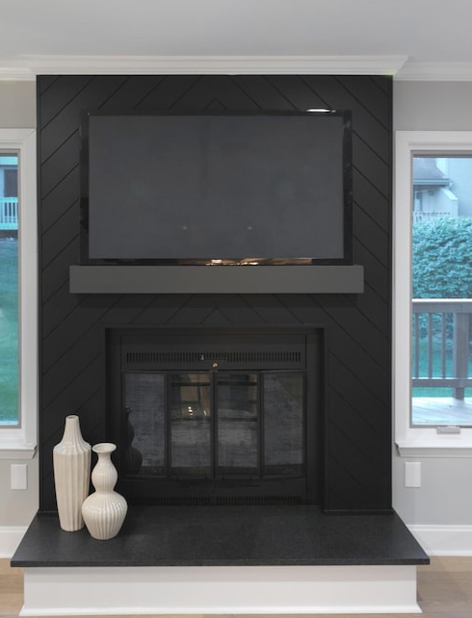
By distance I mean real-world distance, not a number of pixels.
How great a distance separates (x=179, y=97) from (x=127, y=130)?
0.29 meters

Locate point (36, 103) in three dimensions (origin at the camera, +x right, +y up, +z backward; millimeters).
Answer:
(-971, 998, -3372)

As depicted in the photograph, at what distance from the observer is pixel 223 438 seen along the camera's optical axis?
11.5 ft

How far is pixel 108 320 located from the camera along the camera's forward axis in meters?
3.33

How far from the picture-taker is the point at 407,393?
3.55 meters

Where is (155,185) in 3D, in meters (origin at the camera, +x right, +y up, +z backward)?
(-0.38, 0.58, -3.27)

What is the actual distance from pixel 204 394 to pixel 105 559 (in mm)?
956

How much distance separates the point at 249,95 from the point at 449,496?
2.22 metres

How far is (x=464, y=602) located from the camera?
3033 mm

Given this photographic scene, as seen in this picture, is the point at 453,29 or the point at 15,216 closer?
the point at 453,29

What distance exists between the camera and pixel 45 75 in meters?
3.26

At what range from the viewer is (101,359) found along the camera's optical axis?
334 centimetres

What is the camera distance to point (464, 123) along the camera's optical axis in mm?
3501

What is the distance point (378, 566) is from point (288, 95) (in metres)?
2.15

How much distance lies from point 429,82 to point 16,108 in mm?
2031

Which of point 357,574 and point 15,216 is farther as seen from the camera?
point 15,216

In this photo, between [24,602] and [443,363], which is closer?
[24,602]

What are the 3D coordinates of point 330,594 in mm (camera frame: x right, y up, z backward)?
(399, -1203, -2934)

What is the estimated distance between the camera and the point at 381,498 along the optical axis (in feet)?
11.1

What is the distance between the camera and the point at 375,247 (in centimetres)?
337

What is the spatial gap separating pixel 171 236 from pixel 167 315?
379 mm
